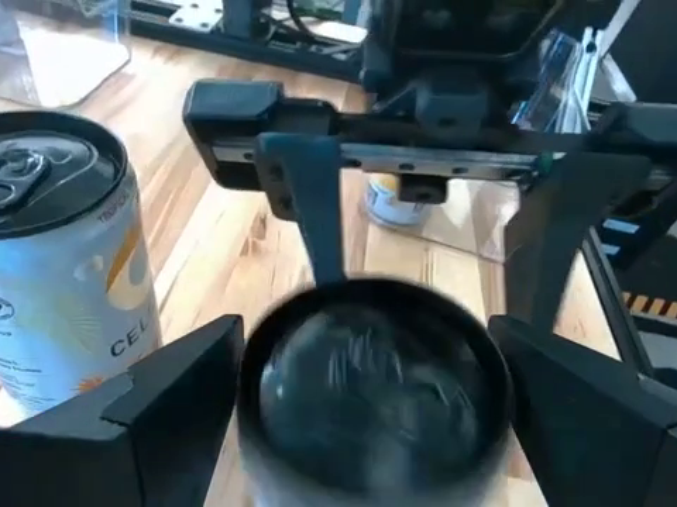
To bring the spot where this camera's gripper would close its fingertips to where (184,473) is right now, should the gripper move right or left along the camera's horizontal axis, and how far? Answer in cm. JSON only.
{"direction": "left", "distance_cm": 3.3}

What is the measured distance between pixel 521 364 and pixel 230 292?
23.0cm

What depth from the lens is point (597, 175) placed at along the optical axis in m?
0.15

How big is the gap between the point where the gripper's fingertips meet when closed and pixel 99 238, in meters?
0.08

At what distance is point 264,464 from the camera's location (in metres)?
0.08

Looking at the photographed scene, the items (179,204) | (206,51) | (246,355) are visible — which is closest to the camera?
(246,355)

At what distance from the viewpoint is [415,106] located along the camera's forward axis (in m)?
0.16

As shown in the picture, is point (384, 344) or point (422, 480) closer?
point (422, 480)

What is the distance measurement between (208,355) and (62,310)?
6.5 centimetres

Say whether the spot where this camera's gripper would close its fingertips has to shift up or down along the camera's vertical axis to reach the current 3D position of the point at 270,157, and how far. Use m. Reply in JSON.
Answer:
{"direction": "up", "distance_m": 0.052}

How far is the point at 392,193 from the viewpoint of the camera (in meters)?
0.34

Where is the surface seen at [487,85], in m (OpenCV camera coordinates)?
(0.050, -0.057, 0.155)

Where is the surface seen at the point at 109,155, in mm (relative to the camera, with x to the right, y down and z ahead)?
(-67, -29, 132)

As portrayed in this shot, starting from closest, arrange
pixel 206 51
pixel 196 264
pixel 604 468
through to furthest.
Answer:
pixel 604 468, pixel 196 264, pixel 206 51

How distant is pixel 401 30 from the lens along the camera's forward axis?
147mm

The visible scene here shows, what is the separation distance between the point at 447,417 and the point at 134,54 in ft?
1.78

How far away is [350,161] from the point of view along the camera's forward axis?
0.18 meters

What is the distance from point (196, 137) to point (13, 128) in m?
0.06

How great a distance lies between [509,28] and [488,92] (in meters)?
0.02

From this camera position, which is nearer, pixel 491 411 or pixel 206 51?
pixel 491 411

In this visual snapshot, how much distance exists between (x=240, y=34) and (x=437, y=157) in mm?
441

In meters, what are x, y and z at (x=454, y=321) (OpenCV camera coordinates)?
(0.026, 0.015, 0.102)

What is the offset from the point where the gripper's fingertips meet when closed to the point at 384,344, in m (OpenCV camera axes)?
(0.002, 0.000, -0.011)

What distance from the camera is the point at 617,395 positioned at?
0.07 metres

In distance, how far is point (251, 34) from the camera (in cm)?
52.5

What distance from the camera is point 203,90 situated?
15.7 cm

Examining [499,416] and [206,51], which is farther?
[206,51]
